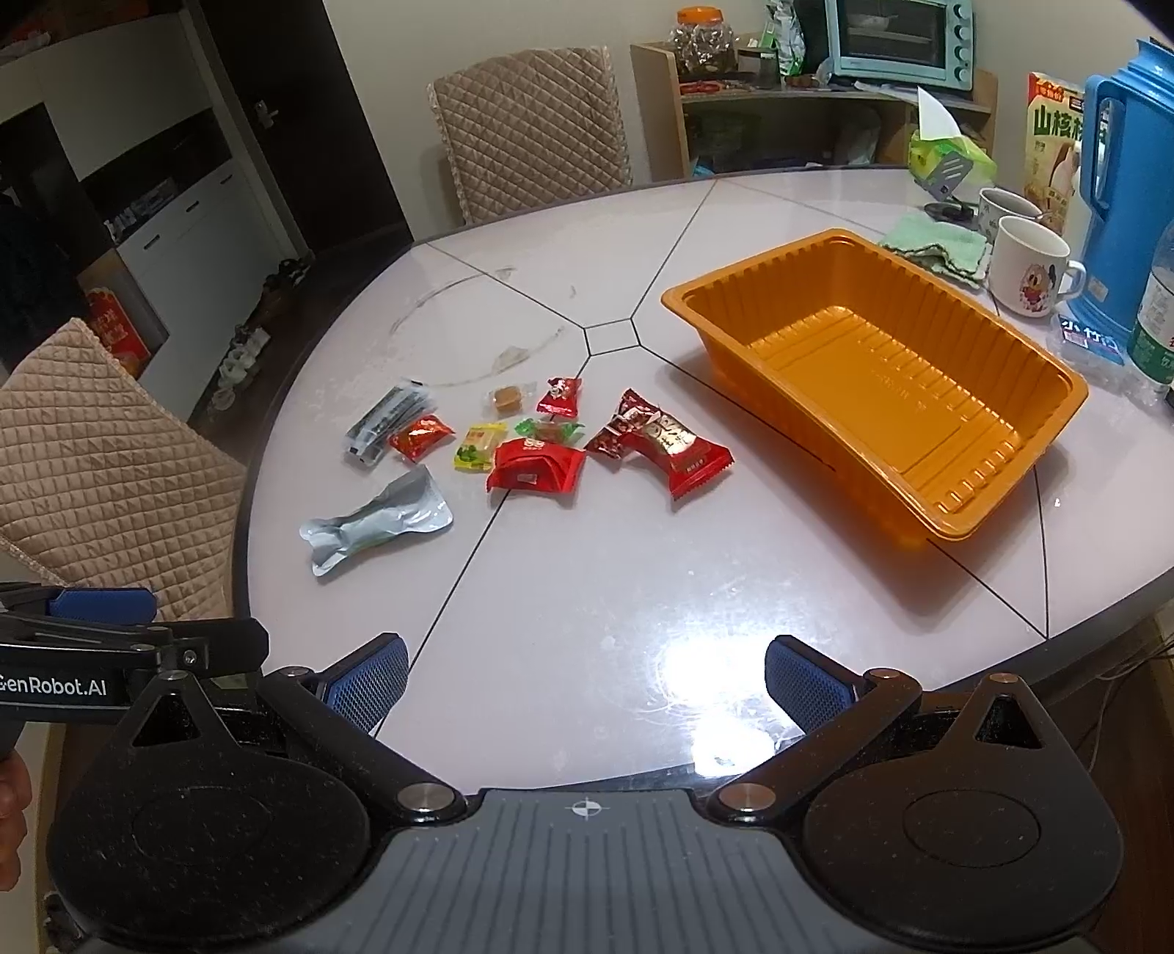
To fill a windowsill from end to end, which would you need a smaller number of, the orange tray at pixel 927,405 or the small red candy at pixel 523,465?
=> The orange tray
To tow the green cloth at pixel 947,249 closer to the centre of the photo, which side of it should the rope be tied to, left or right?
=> Left
